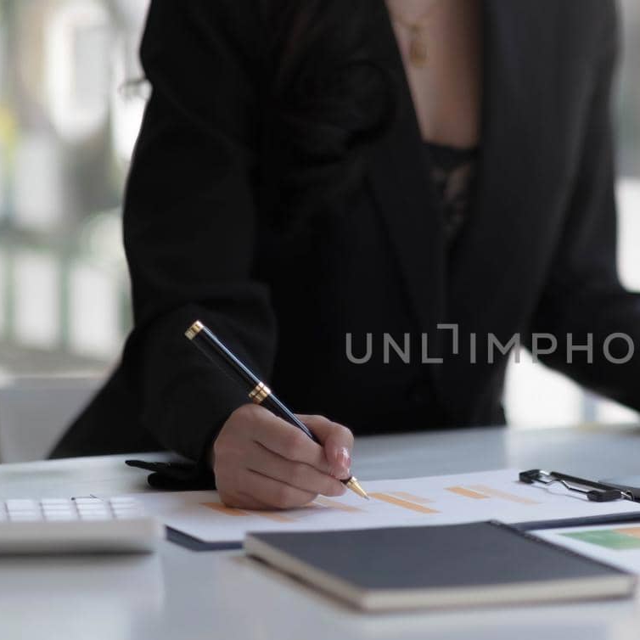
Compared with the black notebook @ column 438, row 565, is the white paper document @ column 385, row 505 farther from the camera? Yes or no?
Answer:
yes
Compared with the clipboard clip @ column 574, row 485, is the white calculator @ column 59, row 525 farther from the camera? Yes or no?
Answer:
no
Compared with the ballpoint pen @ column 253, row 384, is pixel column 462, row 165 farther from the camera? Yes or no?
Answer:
yes
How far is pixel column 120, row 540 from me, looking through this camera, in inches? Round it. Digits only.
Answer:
47
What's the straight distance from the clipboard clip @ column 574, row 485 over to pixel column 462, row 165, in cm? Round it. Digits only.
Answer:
46
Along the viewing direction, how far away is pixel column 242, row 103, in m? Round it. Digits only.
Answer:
1.65
